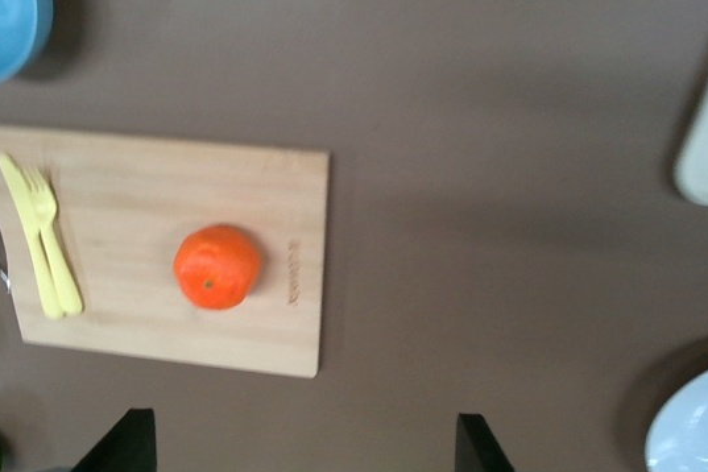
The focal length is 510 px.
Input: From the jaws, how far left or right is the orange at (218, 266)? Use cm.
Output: 9.3cm left
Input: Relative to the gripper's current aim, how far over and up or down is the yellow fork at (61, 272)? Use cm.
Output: 27.0cm left / 0.7cm up
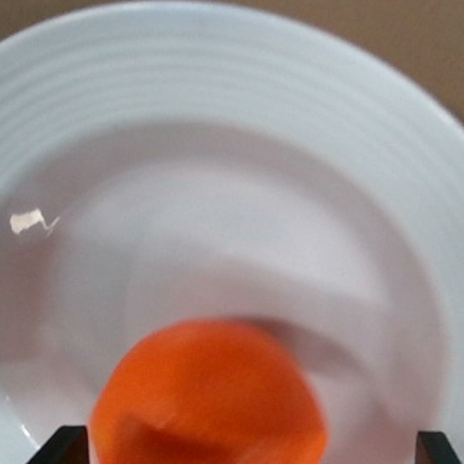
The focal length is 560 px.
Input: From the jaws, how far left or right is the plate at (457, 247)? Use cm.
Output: 5.7cm right
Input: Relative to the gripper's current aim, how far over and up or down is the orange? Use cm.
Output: 1.1cm left / 1.5cm up
